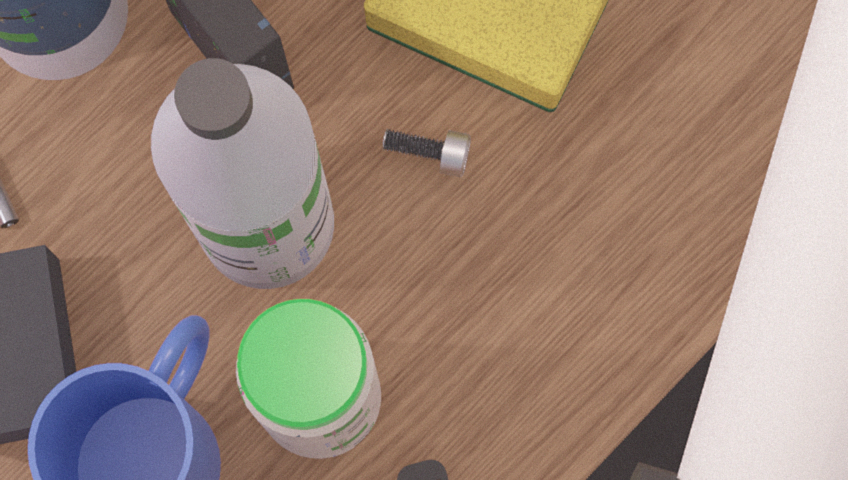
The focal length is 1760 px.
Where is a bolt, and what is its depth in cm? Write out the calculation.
Position in the image: (439, 150)
Edges: (383, 139), (467, 156)
Size in pixels = sqrt((467 - 383)^2 + (156 - 139)^2) = 86 px
Real size: about 4.5 cm
Depth = focal length * real size / size in pixels = 1760 * 4.5 / 86 = 92.1 cm
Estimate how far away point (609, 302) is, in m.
0.90
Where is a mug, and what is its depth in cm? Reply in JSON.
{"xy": [128, 419], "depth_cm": 88.4}
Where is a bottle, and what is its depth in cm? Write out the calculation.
Position in the image: (245, 172)
Edges: (180, 211), (312, 132)
Size in pixels = sqrt((312 - 180)^2 + (211 - 132)^2) = 154 px
Real size: about 6.7 cm
Depth = focal length * real size / size in pixels = 1760 * 6.7 / 154 = 76.6 cm
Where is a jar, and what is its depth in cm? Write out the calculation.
Position in the image: (309, 378)
Edges: (244, 400), (372, 358)
Size in pixels = sqrt((372 - 244)^2 + (400 - 358)^2) = 135 px
Real size: about 6.1 cm
Depth = focal length * real size / size in pixels = 1760 * 6.1 / 135 = 79.5 cm
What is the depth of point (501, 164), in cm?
91.5
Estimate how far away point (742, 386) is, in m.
0.48
